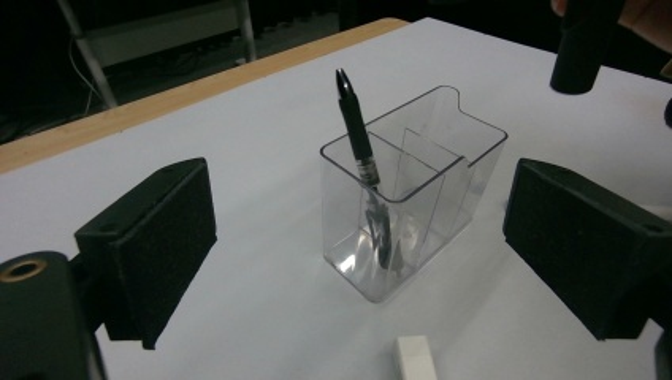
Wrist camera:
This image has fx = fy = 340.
(1) which one closer to camera, pixel column 279, row 203 or pixel column 168, row 293?
Solution: pixel column 168, row 293
(2) How far back from the lens is pixel column 371, row 220?
Solution: 0.188 metres
(3) Given 0.8 metres, is pixel column 313, row 129 nearer the camera than that? Reply YES or NO.
Solution: YES
(4) how much further is pixel column 81, row 41 than pixel column 417, row 214 from the cam
Solution: 1.141 metres
(5) What's the camera depth reading for pixel column 534, row 91?
Solution: 0.461 metres
(6) Estimate the distance that separates pixel column 417, row 214 and pixel column 371, row 220.
Solution: 0.026 metres
